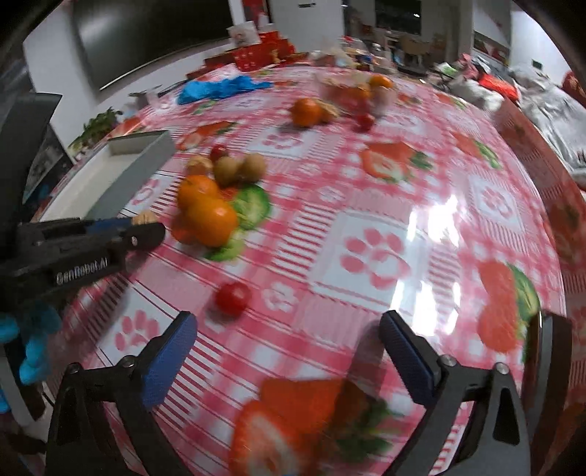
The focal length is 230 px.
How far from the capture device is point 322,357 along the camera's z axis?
110mm

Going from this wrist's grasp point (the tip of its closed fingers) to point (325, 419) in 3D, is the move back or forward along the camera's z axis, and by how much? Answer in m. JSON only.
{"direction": "back", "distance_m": 0.039}

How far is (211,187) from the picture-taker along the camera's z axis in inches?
6.50

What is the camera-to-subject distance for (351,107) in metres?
0.248

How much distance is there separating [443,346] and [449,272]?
53 mm

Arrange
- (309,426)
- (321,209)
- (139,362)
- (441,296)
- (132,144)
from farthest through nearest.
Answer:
(132,144)
(321,209)
(441,296)
(309,426)
(139,362)

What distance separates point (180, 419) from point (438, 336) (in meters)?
0.161

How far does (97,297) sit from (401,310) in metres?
0.239

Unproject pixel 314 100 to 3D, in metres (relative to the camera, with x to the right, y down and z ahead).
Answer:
(0.033, -0.182, 0.227)

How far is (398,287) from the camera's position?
0.415ft

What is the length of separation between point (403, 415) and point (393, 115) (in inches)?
14.01

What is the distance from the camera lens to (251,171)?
183 millimetres

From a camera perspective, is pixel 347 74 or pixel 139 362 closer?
pixel 139 362

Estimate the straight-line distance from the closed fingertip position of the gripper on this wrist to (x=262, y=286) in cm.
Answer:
2.4

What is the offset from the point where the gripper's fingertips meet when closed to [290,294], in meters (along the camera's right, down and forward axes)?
(0.001, -0.010, 0.004)

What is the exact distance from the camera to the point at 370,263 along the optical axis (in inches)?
5.45

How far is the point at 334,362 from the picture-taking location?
0.108m

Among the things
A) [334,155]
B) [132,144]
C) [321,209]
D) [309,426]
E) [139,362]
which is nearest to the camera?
[139,362]

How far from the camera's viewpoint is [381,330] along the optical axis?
0.109 m

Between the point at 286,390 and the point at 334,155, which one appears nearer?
the point at 286,390

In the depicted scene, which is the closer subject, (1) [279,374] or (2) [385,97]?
(1) [279,374]

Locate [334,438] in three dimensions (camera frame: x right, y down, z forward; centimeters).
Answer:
(2.5, 9.6, 8.3)

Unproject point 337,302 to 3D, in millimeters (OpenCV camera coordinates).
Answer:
(29, 31, 127)

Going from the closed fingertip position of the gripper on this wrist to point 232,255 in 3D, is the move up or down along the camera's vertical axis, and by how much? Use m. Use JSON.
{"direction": "up", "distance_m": 0.033}

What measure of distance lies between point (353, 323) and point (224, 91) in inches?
19.50

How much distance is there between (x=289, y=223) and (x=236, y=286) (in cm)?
6.6

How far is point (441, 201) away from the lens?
162 millimetres
